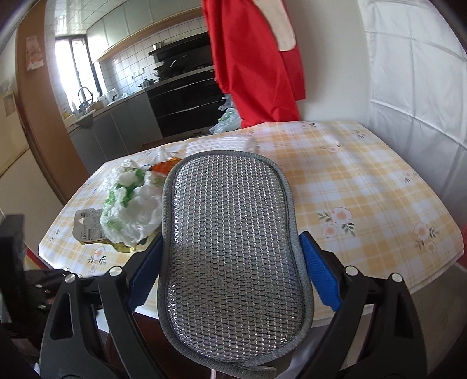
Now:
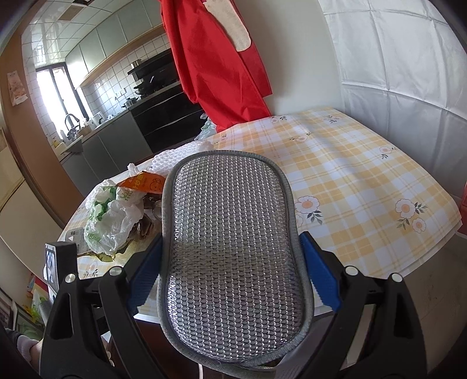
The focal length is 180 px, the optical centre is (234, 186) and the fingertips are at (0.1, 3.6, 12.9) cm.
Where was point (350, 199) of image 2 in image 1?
[377, 216]
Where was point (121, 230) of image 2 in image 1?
[151, 221]
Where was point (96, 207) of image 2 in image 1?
[120, 190]
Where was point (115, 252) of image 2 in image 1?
[137, 244]
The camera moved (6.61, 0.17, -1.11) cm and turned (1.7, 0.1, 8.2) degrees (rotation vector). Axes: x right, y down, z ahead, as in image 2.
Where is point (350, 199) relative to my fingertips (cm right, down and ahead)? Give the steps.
Same point in image 1: (377, 216)
Lens distortion: too large to triangulate
Depth ≈ 23.9 cm
Right of the camera ≈ 18.2 cm
Down from the camera ≈ 2.0 cm
Offset = (right, down, depth) - fingertips = (18.2, 2.0, 23.9) - (0.1, 3.6, 12.9) = (18.1, -1.6, 11.0) cm
Between the fingers? no
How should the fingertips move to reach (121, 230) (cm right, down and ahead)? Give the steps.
Same point in image 1: (151, 221)
Lens distortion: too large to triangulate
Depth ≈ 22.2 cm
Right of the camera ≈ -16.6 cm
Down from the camera ≈ 6.4 cm
Offset = (right, down, depth) - fingertips = (-16.6, 6.4, 22.2) - (0.1, 3.6, 12.9) = (-16.7, 2.8, 9.3) cm
Between the fingers? no
